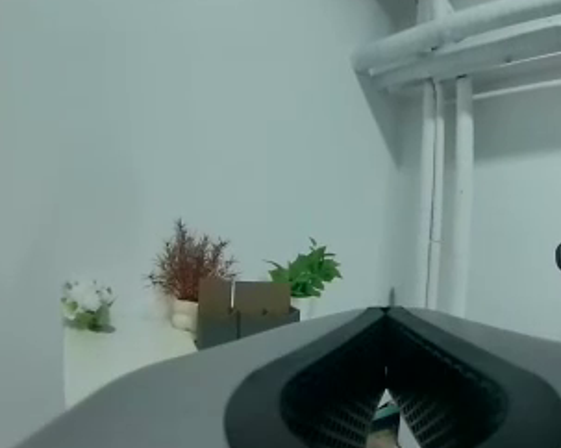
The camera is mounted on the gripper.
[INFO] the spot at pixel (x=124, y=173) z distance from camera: 31.0 inches.
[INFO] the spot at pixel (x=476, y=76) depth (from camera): 45.3 inches.
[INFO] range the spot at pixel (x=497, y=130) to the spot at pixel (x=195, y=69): 56.2 inches.
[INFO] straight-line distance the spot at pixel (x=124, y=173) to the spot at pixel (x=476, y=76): 66.4 inches.
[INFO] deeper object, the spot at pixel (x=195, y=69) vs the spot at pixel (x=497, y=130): The spot at pixel (x=497, y=130).
